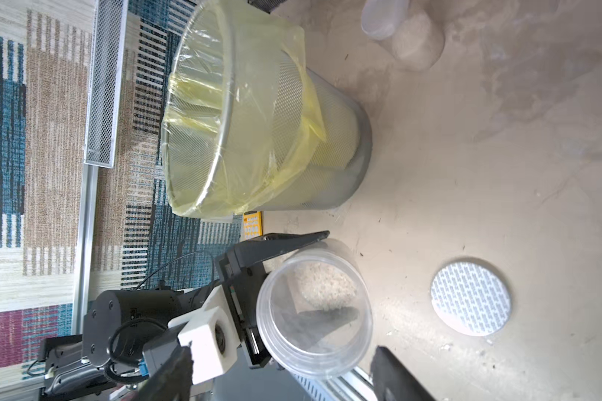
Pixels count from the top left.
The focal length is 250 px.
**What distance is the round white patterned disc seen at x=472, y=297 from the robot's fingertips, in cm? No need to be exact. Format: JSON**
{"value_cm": 32}

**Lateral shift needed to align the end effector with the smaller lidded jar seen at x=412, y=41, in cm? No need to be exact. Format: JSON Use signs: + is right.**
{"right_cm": 16}

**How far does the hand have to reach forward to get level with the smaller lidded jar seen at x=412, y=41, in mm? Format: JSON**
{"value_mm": 324}

